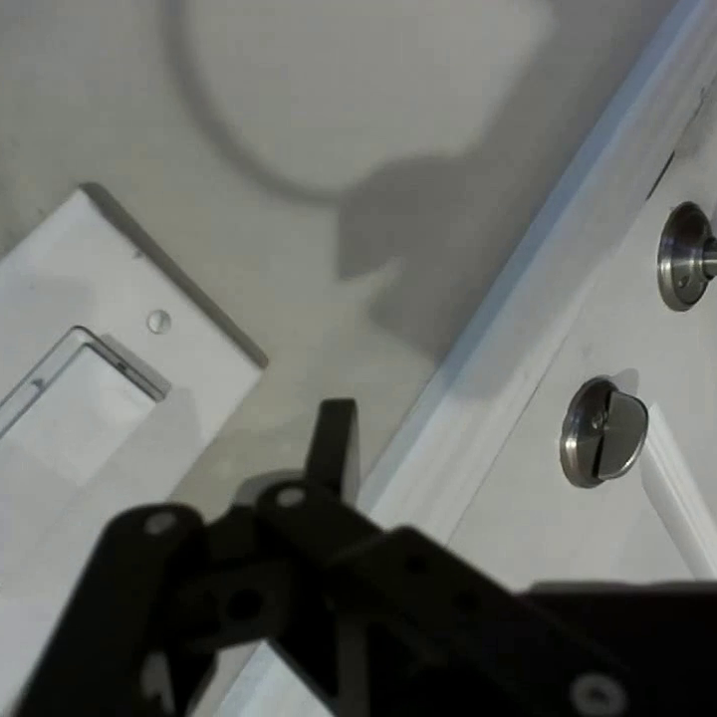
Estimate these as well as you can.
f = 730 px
> Estimate the real-world distance between the glossy white rectangular light switch near column 30, row 459 and the round silvery metal deadbolt near column 620, row 436.
29.9 cm.
> Before the grasp: does the round silvery metal deadbolt fit within a 9 cm grip aperture?
Yes.
> For this image, determine the depth of the glossy white rectangular light switch.
18.9 cm.
